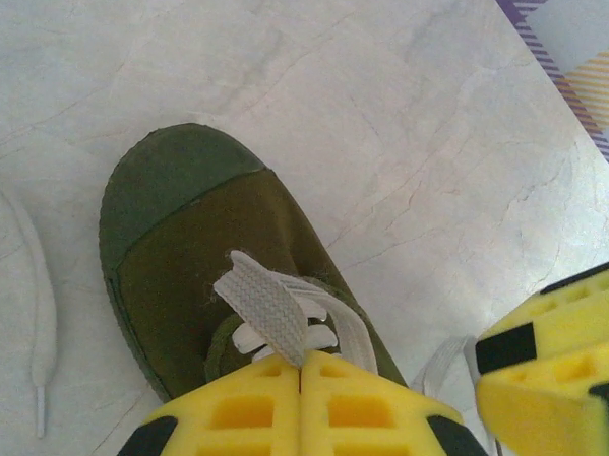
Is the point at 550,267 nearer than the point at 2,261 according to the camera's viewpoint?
No

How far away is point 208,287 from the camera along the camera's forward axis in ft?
0.54

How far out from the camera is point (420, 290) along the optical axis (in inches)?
10.62

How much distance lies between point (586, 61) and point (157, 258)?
0.56 meters

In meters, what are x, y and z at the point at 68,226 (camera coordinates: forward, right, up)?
(0.180, -0.108, 0.000)

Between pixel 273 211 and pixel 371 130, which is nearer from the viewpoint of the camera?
pixel 273 211

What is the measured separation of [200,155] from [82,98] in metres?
0.08

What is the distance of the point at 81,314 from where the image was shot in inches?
6.79

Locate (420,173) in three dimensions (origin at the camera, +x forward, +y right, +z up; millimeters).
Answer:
(304, 88, 42)

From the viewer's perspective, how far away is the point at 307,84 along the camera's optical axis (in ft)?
0.90

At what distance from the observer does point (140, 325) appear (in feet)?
0.50

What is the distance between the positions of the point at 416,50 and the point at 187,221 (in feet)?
0.92

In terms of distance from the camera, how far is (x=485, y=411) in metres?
0.12

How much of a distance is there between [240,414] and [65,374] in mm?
129

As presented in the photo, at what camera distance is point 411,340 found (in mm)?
254

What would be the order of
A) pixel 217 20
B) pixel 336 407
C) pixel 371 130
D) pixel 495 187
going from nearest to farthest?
pixel 336 407 → pixel 217 20 → pixel 371 130 → pixel 495 187

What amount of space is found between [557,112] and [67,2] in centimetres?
47.1

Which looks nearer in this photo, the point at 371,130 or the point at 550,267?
the point at 371,130

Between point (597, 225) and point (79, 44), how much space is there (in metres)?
0.48

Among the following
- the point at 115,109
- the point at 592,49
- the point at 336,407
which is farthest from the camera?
the point at 592,49

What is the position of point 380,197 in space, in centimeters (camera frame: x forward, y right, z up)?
(27.7, 5.3, 2.1)

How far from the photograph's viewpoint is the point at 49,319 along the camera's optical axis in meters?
0.17

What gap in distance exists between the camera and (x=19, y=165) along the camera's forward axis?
0.581 ft
